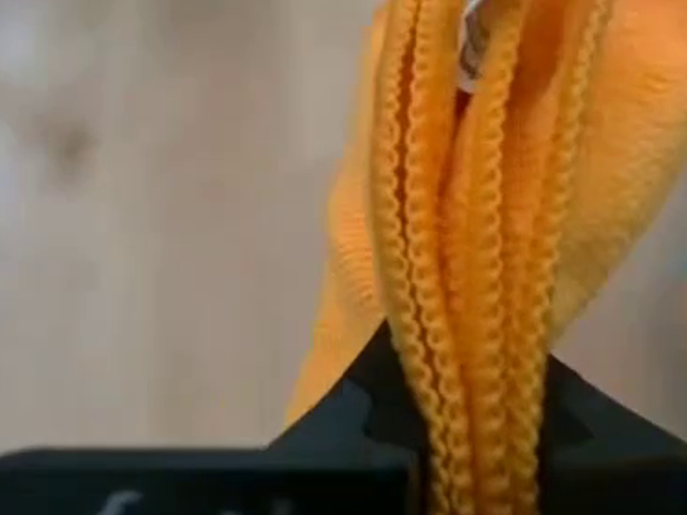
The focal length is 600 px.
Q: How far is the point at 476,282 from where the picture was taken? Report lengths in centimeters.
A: about 8 centimeters
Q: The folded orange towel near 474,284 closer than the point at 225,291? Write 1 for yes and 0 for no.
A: 1
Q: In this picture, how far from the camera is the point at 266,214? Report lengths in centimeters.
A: about 34 centimeters
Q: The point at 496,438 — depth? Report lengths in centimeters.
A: about 7 centimeters
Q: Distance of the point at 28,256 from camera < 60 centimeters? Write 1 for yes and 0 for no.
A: 1
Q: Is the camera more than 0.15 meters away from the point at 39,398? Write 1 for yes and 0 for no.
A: 1
